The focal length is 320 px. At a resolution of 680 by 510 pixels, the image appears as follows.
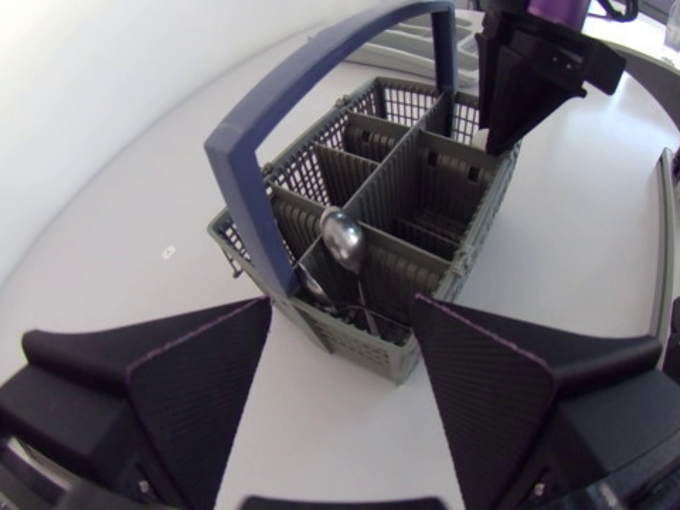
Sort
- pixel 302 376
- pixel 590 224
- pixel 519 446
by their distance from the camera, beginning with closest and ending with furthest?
1. pixel 519 446
2. pixel 302 376
3. pixel 590 224

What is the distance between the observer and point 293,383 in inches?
9.99

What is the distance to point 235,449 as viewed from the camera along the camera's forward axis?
0.743 feet

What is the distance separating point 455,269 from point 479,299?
0.428ft

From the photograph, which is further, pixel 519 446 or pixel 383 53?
pixel 383 53

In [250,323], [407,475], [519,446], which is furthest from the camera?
[407,475]

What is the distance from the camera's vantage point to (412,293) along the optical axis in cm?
19.5

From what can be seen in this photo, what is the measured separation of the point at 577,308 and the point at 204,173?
49.1 cm

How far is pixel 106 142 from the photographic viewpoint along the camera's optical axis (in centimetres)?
51.4

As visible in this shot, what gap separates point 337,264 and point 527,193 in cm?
25.5

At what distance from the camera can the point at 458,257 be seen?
0.16 m

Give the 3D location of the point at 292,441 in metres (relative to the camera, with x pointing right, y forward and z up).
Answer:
(-0.038, 0.227, -0.151)

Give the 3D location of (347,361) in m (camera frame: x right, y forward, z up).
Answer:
(0.006, 0.257, -0.089)

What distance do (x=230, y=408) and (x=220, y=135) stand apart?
8.6 centimetres

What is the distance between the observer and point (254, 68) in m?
0.62

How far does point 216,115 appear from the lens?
0.53 meters

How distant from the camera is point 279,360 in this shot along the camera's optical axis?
0.27 m

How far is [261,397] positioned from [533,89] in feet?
0.98

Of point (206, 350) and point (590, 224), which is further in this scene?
point (590, 224)

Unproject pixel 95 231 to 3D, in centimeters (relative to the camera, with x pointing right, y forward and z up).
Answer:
(-40.1, 41.5, 3.0)

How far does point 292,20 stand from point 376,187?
2.603 feet

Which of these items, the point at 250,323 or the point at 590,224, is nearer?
the point at 250,323

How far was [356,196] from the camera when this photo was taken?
19.2 centimetres
